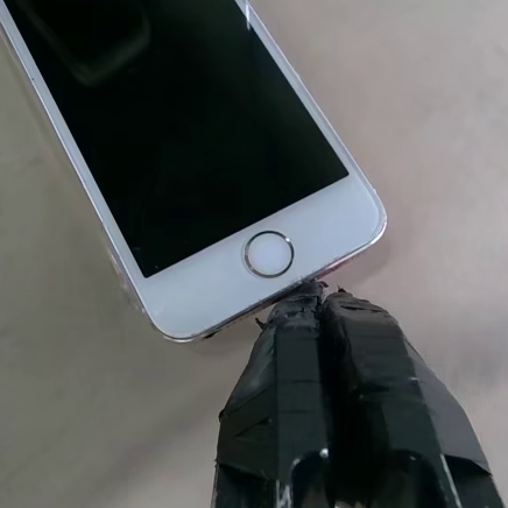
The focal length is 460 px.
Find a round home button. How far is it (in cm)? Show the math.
Pixel: (269, 252)
Endpoints: (245, 254), (294, 254)
Size in the image = 294 - 245 = 49 px
Actual size ≈ 1.1 cm
Depth = focal length · actual size / size in the image = 460 · 1.1 / 49 = 10.3 cm
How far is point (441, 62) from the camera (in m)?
0.131
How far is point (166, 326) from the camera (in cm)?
10.0
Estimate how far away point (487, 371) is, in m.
0.108
